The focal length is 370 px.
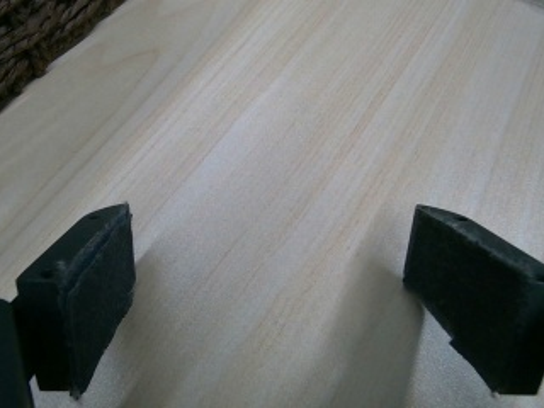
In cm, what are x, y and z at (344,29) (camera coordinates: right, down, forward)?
(3.0, -7.4, 16.0)

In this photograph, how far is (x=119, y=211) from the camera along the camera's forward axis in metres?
0.082

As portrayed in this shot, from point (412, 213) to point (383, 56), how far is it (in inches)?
2.80

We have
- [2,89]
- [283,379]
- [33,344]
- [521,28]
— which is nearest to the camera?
[33,344]

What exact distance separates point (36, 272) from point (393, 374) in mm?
86

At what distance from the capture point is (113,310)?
0.075 metres

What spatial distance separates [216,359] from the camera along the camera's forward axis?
94 mm

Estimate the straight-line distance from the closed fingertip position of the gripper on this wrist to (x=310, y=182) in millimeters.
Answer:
21

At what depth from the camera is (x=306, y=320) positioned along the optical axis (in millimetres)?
101

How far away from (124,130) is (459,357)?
0.123 metres

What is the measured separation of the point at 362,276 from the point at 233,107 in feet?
0.241

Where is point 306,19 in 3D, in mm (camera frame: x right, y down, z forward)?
(15, -80, 162)

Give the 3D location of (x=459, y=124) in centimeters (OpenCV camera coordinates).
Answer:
(6.7, -2.9, 13.9)

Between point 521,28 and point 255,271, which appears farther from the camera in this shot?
point 521,28

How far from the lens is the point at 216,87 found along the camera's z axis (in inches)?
5.46

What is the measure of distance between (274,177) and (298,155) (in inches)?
0.48

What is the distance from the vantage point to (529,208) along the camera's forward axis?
0.407 ft

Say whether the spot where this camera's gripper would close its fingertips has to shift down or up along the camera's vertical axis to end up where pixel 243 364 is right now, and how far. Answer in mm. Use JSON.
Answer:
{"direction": "down", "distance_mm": 34}

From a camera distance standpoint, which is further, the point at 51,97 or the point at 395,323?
the point at 51,97

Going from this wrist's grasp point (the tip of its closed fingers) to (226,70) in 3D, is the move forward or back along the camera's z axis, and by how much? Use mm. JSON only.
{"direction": "forward", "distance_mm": 30}

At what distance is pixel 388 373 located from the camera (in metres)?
0.096

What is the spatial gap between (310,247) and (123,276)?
2.13 inches

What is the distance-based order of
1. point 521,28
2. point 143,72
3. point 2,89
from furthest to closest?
1. point 521,28
2. point 143,72
3. point 2,89

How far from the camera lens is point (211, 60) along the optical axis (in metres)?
0.146

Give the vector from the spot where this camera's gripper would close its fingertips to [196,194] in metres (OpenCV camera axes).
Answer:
(-0.023, -0.011, 0.002)

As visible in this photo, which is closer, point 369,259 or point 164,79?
point 369,259

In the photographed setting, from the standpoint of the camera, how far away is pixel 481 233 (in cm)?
7.9
